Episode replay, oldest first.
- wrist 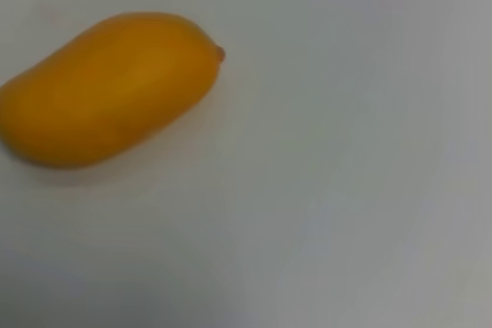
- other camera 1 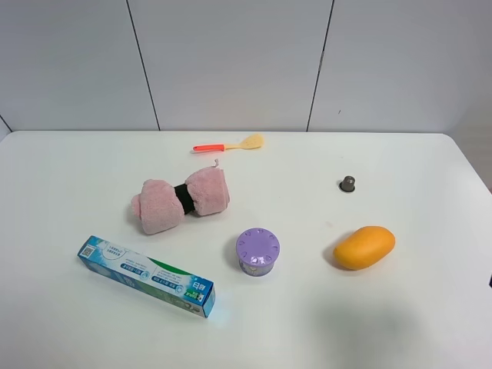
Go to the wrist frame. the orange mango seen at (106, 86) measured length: 115 mm
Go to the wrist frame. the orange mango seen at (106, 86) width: 63 mm
